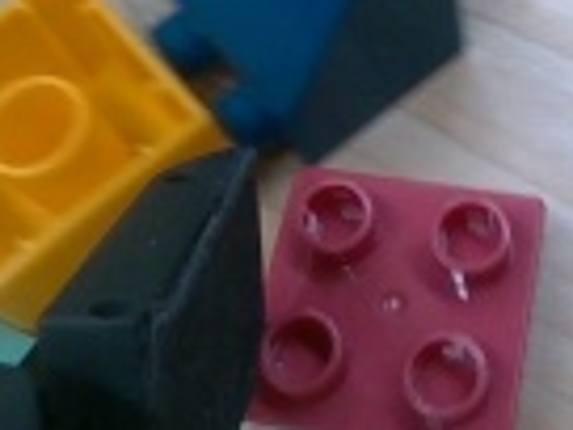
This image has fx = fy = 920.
What's the distance to the yellow brick at (23, 132) from the camera position, in centimetres? Roughly is fine. Reply in plain English. Answer: Along the camera's viewing axis, the yellow brick at (23, 132) is 11 cm out.
How far do you reckon the yellow brick at (23, 132) is from the pink four-stud brick at (402, 322), in centimetres? Roughly is fine. Reply in plain English. Answer: The distance separating the yellow brick at (23, 132) and the pink four-stud brick at (402, 322) is roughly 5 cm.
Checking: how far is the pink four-stud brick at (402, 322) from my camera right now, in centimetres? Roughly is fine. Reply in plain English. Answer: From the lens, the pink four-stud brick at (402, 322) is about 10 cm away.
Give me the depth of point (136, 356). Report lengths in centimetres. Roughly is fine. Reply in plain English. Answer: Point (136, 356) has a depth from the camera of 7 cm.
Could you estimate how far point (465, 263) is from the camera, in centimetres? Roughly is fine. Reply in plain English. Answer: The camera is separated from point (465, 263) by 10 cm.
